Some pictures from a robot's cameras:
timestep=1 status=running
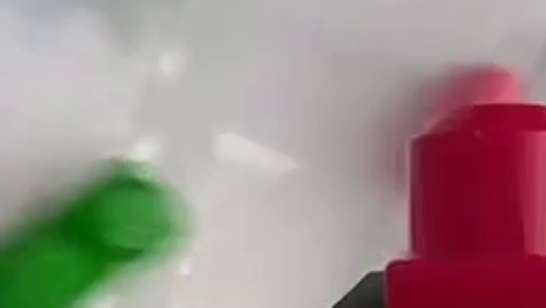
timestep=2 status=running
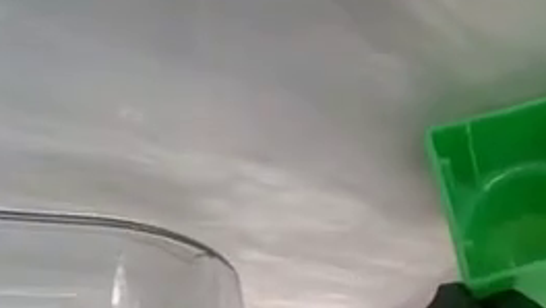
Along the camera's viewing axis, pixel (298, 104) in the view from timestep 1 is 29 cm out.
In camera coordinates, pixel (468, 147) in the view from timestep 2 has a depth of 10 cm.
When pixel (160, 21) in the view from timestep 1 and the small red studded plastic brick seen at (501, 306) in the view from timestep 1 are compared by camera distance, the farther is pixel (160, 21) in the view from timestep 1.
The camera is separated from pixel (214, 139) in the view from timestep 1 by 27 cm.
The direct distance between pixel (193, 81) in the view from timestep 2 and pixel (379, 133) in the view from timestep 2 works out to 3 cm.
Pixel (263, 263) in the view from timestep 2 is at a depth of 13 cm.
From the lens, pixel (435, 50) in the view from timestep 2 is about 9 cm away.
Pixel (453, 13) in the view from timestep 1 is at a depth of 33 cm.
